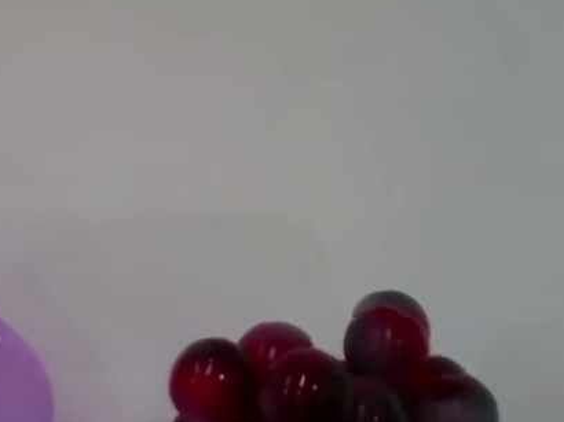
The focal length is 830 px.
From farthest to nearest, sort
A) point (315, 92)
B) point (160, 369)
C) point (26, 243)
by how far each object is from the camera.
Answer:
point (315, 92) → point (26, 243) → point (160, 369)

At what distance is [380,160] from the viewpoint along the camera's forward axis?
1.053 feet

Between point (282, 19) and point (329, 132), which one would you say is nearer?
point (329, 132)

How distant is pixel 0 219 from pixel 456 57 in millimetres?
198

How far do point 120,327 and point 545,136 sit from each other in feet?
0.58

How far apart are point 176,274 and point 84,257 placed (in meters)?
0.04

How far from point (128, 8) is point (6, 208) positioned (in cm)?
13.2

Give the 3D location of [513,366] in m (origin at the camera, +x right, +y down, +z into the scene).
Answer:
(0.070, 0.047, 0.255)

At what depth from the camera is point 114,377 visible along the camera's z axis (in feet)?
0.83

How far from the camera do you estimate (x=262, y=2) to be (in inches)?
15.55

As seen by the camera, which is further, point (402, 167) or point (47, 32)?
point (47, 32)

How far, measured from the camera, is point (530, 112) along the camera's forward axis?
13.28 inches

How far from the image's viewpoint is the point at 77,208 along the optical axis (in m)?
0.31

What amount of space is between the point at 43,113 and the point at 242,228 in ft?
0.35

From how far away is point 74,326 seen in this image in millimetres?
269

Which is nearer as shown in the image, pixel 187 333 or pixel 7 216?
pixel 187 333

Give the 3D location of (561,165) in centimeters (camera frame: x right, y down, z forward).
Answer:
(10.2, -1.6, 31.7)

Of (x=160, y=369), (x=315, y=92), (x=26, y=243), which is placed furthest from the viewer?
(x=315, y=92)

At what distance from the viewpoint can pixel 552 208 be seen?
0.30 m

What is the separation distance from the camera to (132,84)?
1.170ft

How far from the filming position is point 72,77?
14.21 inches

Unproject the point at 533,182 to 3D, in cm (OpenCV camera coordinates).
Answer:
(9.1, -1.0, 31.1)

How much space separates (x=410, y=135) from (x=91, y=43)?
0.497ft
